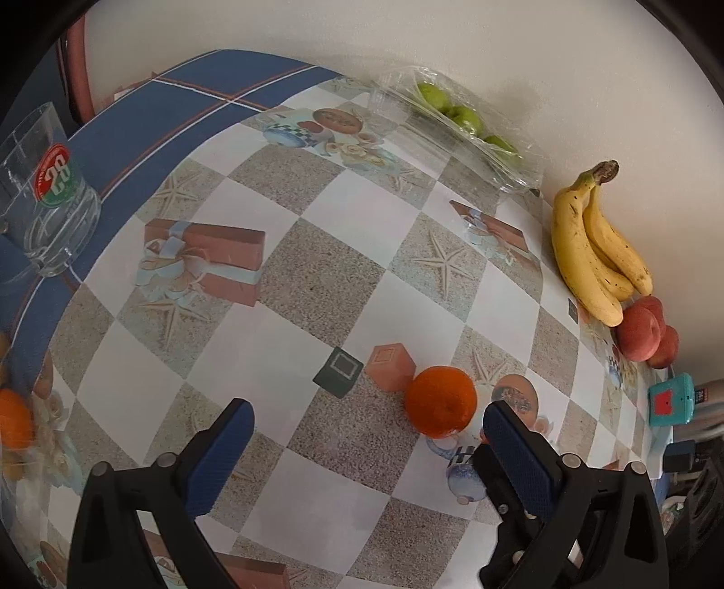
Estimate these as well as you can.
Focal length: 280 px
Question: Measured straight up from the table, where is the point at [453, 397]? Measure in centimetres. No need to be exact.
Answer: 3

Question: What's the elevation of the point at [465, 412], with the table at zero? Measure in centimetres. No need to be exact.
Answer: 3

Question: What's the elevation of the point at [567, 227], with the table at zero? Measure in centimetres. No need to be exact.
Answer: 4

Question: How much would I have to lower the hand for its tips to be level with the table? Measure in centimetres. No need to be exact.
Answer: 2

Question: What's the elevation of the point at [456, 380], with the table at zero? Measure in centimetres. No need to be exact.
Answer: 3

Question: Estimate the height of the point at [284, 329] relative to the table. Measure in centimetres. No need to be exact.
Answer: 0

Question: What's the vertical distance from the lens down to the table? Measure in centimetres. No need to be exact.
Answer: 15

